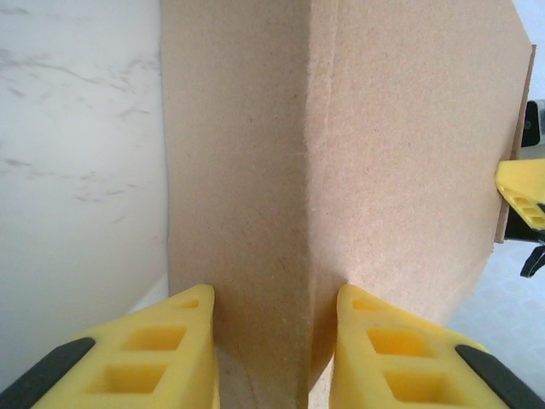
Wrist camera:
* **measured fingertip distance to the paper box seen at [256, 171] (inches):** 1.6
